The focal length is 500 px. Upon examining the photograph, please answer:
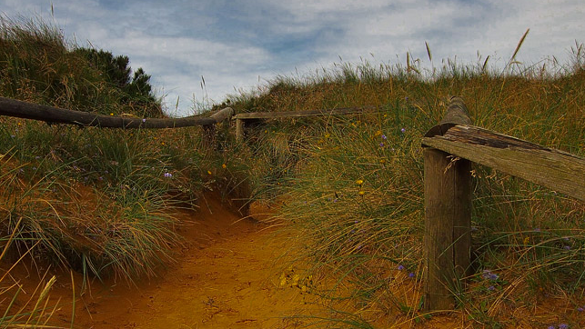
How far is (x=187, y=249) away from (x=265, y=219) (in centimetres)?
174

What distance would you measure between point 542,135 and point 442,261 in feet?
6.53

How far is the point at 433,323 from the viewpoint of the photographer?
2.75 m

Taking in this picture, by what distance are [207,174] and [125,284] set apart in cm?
283

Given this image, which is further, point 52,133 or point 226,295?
point 52,133

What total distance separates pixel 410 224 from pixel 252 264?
1.86 meters

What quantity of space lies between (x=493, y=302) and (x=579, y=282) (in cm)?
41

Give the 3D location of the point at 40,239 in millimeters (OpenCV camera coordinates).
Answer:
(-1733, 517, 3321)

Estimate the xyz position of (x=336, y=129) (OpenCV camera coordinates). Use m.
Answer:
(0.47, -0.38, 5.57)

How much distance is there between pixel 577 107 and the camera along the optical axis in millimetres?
4760

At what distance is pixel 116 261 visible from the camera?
374cm

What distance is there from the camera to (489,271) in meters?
2.71

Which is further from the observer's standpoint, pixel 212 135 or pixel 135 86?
pixel 135 86

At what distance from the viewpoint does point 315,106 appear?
35.2 ft

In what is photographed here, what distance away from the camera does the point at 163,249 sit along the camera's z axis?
4382 millimetres

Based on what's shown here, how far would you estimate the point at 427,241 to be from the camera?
2.83 m

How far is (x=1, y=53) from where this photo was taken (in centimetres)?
671

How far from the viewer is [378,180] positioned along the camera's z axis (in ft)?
12.3

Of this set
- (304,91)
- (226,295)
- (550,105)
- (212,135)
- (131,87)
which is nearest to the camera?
(226,295)

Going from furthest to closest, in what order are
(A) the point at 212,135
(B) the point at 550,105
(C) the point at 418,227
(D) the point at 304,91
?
(D) the point at 304,91
(A) the point at 212,135
(B) the point at 550,105
(C) the point at 418,227

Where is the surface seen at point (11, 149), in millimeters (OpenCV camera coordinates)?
(-2380, -125, 4111)

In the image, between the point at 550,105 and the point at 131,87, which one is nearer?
the point at 550,105

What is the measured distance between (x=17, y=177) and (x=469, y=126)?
11.2ft
